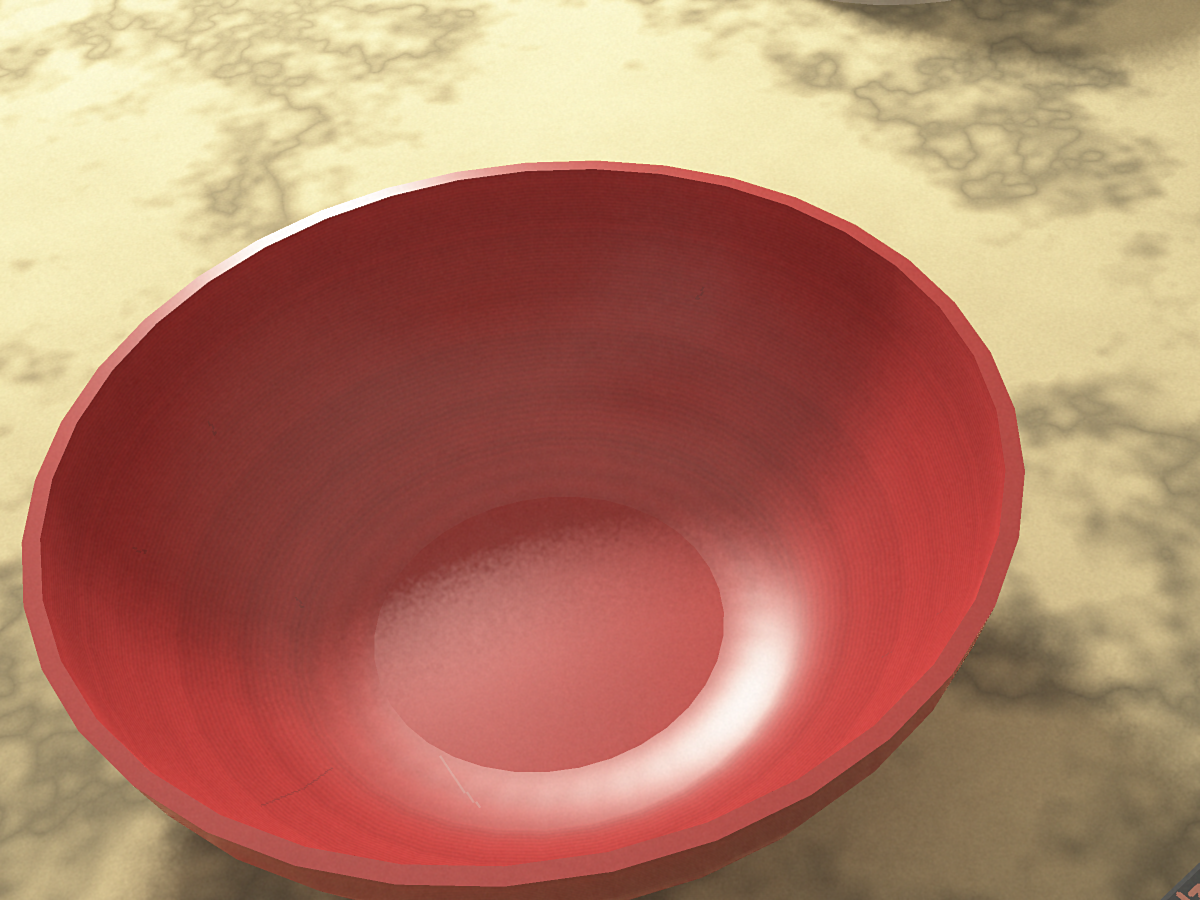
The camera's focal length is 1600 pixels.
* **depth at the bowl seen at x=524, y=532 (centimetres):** 31.7
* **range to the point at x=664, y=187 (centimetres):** 32.0
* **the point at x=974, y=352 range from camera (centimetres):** 27.3
